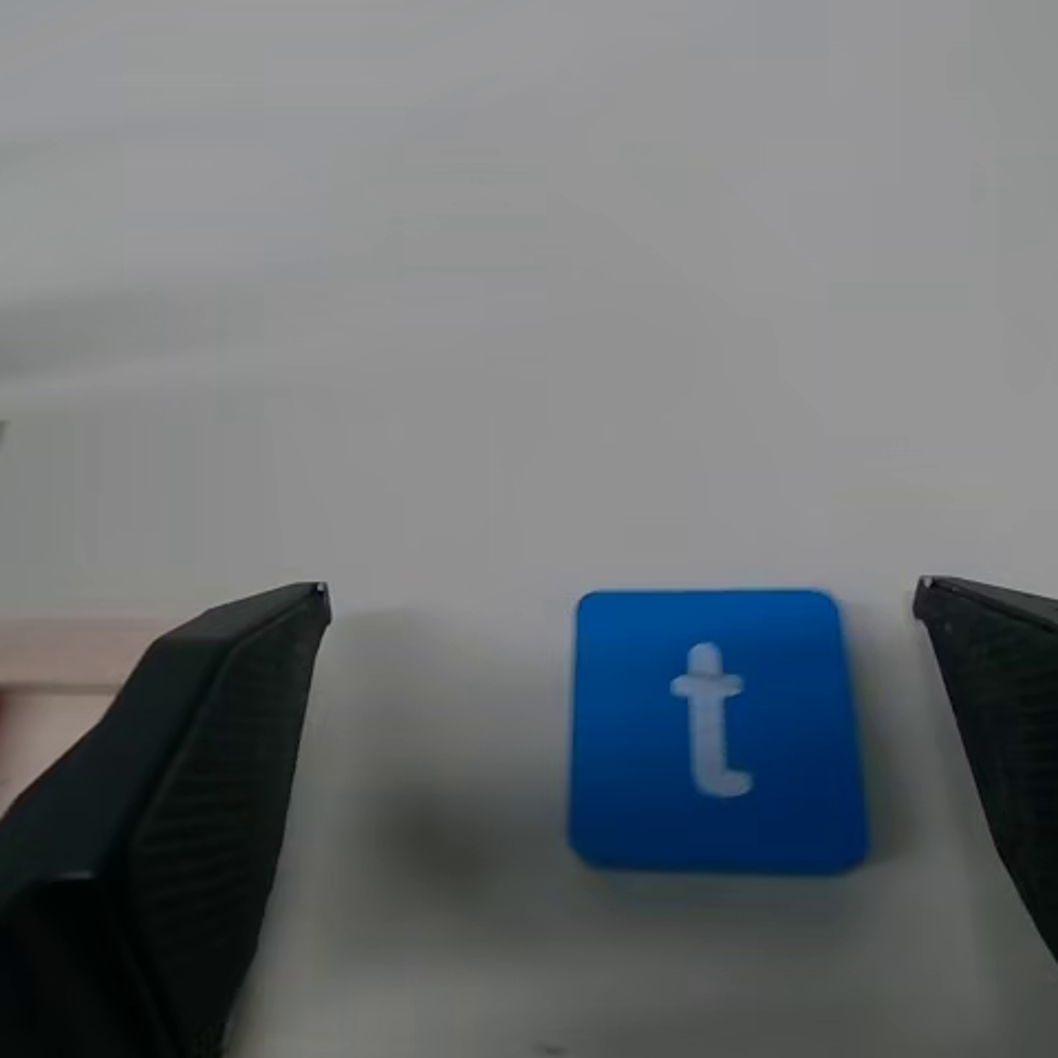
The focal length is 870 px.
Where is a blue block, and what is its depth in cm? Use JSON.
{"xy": [715, 754], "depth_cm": 9.3}
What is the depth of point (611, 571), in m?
0.11
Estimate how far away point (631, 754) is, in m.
0.09
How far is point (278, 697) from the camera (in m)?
0.08
